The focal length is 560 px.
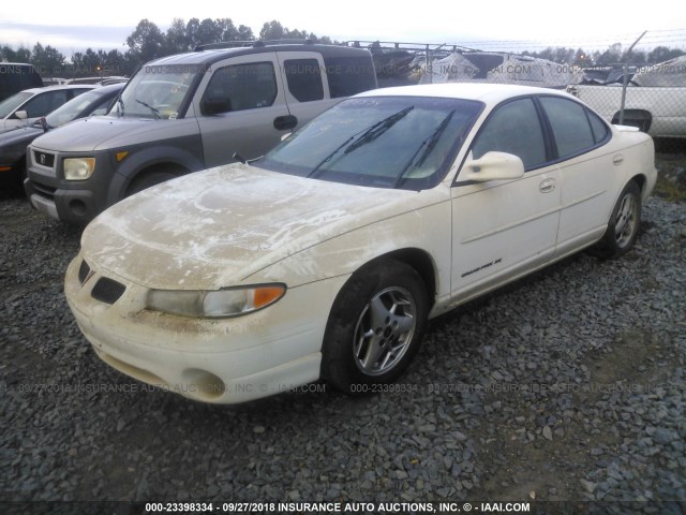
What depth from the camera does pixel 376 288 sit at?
2.82 m

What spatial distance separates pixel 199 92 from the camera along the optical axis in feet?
19.1

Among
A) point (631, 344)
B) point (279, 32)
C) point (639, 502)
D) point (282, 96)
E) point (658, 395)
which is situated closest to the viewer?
point (639, 502)

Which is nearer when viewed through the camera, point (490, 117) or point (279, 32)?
point (490, 117)

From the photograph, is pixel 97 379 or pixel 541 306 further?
pixel 541 306

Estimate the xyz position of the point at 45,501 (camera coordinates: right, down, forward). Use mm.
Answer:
(-1267, 1039, 2365)

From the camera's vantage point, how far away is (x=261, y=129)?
614 centimetres

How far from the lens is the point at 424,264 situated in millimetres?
3164

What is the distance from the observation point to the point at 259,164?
4012mm

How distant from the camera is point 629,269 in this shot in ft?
15.4

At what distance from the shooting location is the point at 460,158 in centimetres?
330

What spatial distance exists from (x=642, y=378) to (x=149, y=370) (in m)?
2.67

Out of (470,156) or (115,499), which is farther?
(470,156)

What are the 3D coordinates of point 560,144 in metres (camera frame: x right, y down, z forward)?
(1.58, -0.82, 4.04)

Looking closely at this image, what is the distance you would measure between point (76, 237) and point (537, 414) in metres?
5.20

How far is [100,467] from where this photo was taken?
2555mm

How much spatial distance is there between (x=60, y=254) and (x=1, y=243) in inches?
40.6

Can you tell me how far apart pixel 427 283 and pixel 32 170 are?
15.0 feet

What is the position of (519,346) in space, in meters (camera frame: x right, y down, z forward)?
(1.12, 0.56, 3.52)

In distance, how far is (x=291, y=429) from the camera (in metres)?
2.78

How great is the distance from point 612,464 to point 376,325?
4.11ft

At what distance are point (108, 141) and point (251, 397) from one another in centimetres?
370

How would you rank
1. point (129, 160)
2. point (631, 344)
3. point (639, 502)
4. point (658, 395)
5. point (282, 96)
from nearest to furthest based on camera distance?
point (639, 502) → point (658, 395) → point (631, 344) → point (129, 160) → point (282, 96)
